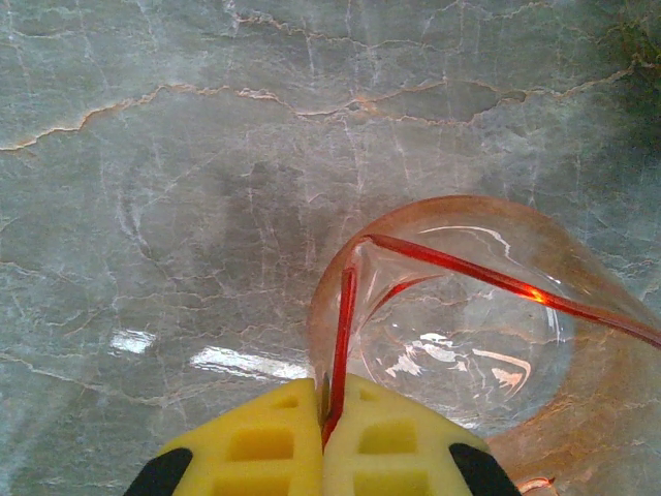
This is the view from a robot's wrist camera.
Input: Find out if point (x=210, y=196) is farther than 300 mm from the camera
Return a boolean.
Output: False
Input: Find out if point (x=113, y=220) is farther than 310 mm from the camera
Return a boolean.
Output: False
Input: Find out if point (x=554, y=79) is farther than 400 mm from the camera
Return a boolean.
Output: False
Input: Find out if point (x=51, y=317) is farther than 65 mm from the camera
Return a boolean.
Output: True
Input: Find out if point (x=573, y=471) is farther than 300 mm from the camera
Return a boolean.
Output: False
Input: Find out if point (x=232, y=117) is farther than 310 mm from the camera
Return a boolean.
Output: False
